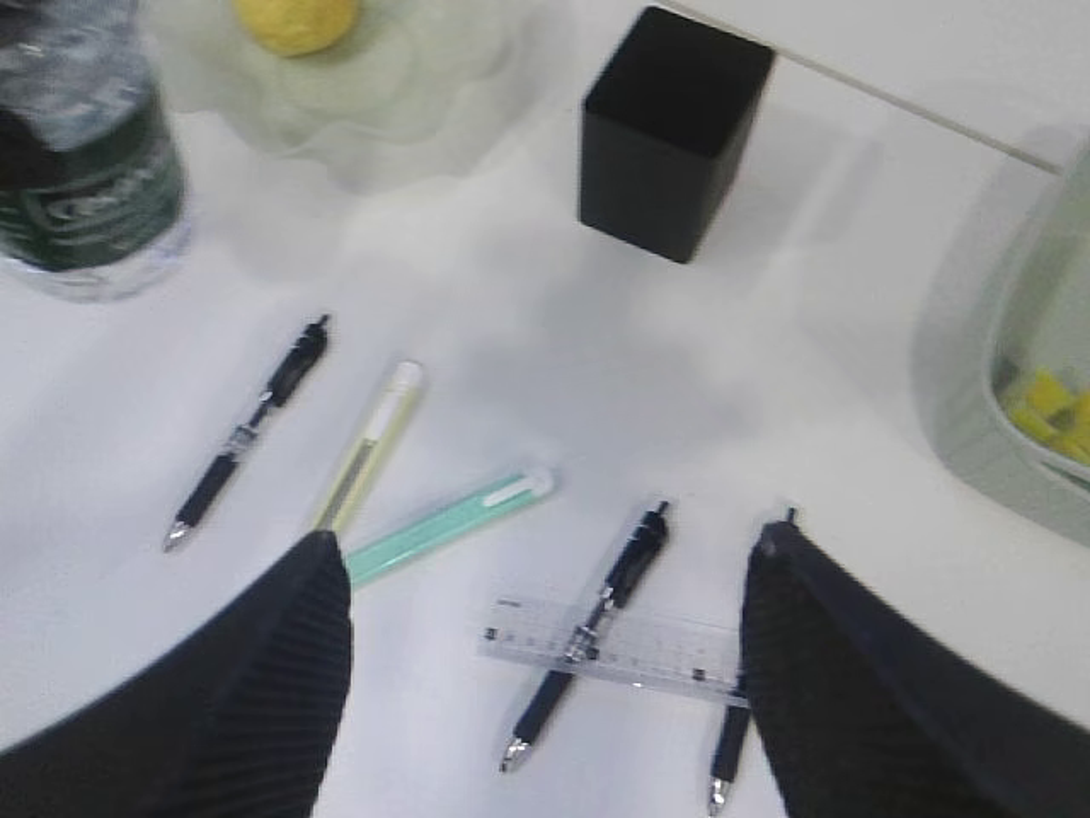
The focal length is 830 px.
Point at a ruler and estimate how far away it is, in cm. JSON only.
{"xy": [665, 655], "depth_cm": 39.5}
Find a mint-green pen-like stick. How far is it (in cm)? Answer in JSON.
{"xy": [520, 489], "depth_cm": 42.8}
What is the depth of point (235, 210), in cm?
51.8
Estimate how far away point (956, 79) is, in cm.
53.1
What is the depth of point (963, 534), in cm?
42.3
